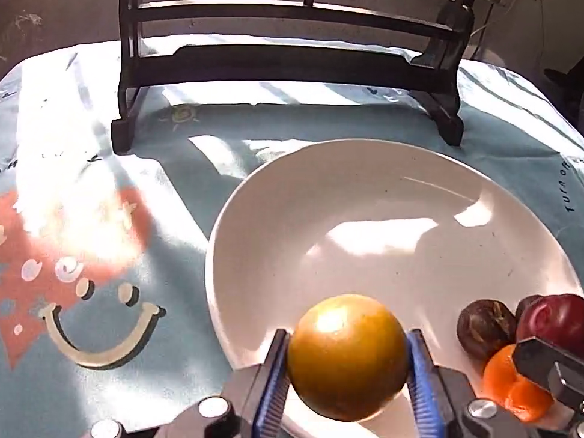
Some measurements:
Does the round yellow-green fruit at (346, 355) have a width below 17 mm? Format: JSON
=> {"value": false}
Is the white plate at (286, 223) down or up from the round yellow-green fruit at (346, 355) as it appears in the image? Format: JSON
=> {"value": "up"}
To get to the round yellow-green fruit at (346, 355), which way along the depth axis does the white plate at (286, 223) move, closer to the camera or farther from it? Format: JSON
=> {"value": "closer"}
